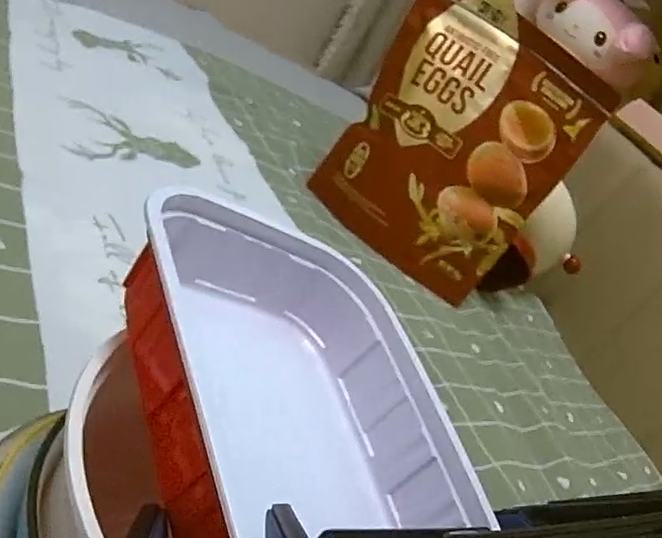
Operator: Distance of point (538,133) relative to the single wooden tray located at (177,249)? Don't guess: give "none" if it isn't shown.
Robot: none
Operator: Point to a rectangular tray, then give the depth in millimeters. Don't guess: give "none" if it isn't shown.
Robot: (298,385), 222mm
